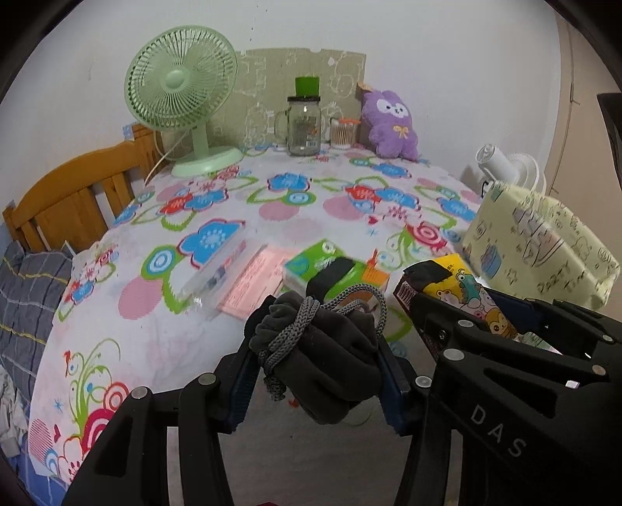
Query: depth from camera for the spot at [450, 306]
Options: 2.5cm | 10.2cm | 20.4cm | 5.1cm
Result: 10.2cm
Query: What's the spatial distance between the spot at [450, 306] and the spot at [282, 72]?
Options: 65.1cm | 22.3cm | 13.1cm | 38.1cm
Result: 65.1cm
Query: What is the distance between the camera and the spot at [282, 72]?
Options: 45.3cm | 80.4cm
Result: 45.3cm
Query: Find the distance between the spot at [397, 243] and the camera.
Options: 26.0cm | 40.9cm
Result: 26.0cm
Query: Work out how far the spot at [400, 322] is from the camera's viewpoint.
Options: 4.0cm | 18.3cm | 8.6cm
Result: 18.3cm
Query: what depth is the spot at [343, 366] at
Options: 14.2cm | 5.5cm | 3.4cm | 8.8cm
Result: 8.8cm
